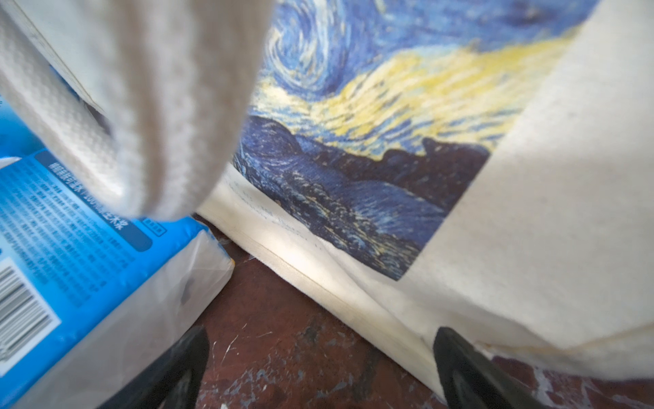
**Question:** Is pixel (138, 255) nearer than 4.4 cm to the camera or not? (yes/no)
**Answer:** no

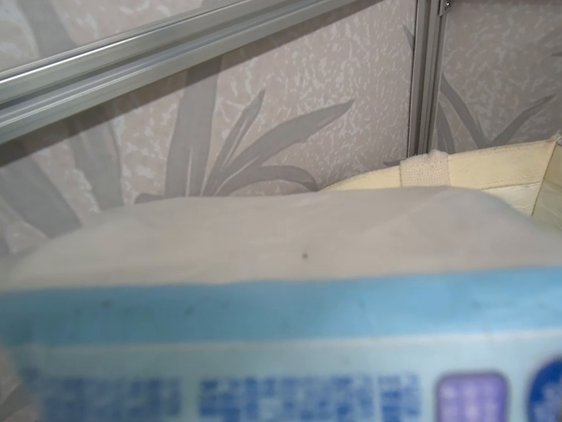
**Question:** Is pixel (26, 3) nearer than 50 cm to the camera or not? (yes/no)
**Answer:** yes

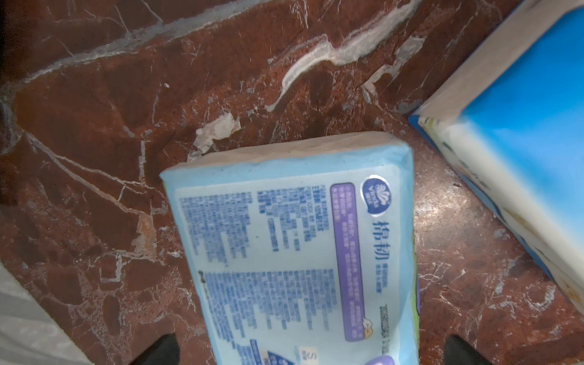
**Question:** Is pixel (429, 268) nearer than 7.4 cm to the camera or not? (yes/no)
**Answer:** no

